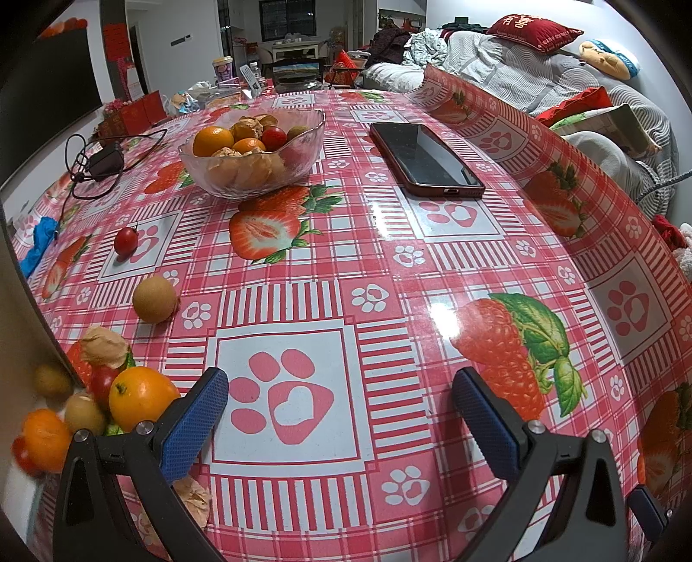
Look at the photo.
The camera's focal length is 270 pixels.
> Need the camera-distance difference: pixel 251,89 minus pixel 207,118.
approx. 27.6cm
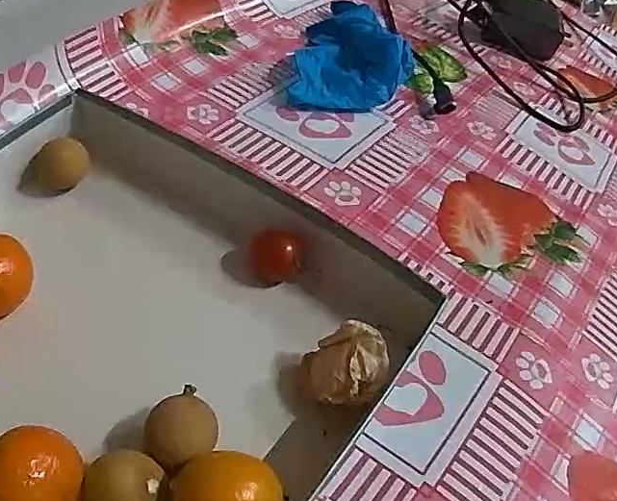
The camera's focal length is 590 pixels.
> Need the camera-distance difference: pixel 446,88 minus pixel 539,467.
approx. 14.9cm
